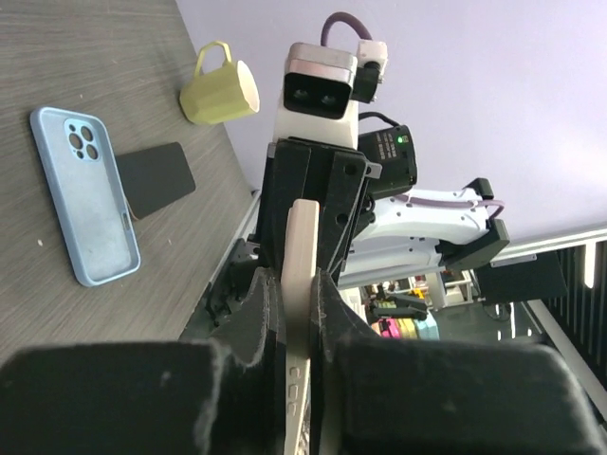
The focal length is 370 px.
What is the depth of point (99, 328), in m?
0.344
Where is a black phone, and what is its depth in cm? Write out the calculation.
Pixel: (156, 177)
Edges: (146, 149), (166, 206)
Size in the image = sqrt((166 - 146)**2 + (206 - 149)**2) = 60 px
Physical size ~ 7.6 cm
Distance from the camera = focal length * physical size / size in the image = 370 * 7.6 / 60 = 46.9 cm
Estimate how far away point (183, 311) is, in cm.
48.1
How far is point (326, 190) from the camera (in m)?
0.239
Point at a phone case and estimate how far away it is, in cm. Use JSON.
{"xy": [85, 194], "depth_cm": 35.9}
